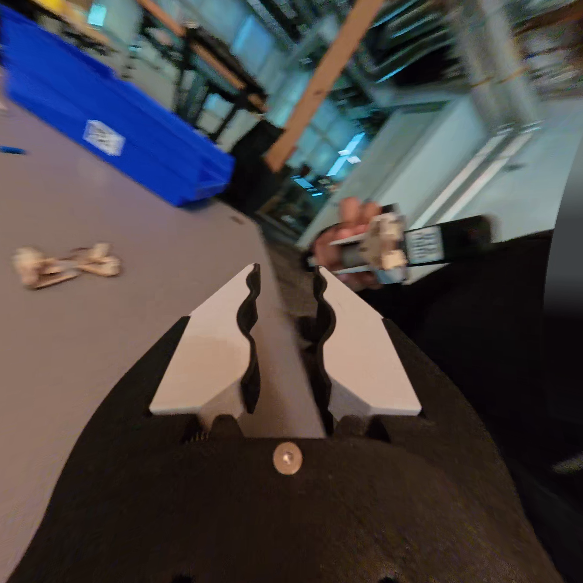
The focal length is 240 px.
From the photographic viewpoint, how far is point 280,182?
2.57 metres

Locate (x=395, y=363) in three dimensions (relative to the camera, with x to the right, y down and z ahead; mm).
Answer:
(32, 22, 75)

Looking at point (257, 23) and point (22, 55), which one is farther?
point (257, 23)

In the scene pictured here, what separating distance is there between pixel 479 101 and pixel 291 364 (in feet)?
11.82

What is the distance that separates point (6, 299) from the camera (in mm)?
148

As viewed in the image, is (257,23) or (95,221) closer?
(95,221)

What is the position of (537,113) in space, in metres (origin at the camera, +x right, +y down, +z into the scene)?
(2.239, -1.618, 2.223)

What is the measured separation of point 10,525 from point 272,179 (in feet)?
8.72

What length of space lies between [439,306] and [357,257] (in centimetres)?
16.4

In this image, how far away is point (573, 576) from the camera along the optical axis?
145 mm

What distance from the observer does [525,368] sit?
22.4cm

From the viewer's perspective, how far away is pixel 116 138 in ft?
1.21

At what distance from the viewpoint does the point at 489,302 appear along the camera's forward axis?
28.0cm

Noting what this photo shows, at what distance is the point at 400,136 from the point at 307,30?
2745 millimetres

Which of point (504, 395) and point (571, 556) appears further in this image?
point (504, 395)

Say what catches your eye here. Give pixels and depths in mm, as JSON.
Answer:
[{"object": "long blue bin", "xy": [119, 132], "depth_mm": 363}]

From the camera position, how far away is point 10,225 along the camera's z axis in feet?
0.62

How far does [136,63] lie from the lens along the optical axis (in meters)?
4.70
